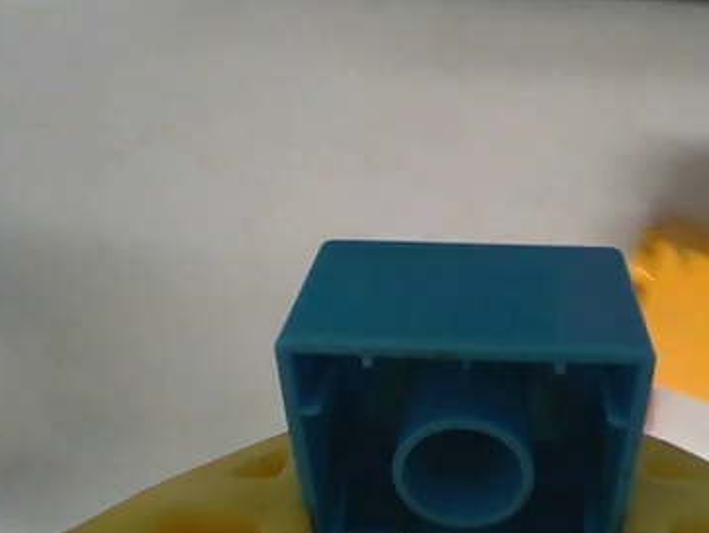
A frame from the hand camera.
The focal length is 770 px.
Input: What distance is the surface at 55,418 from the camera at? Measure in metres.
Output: 0.292 m
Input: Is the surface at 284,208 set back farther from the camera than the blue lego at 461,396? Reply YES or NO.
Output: YES
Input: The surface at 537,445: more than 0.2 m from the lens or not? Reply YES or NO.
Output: NO
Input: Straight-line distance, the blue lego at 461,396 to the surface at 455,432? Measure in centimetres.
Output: 0.8 cm
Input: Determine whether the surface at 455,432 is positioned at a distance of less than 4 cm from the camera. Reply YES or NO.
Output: NO
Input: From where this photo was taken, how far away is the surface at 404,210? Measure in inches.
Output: 8.5 in
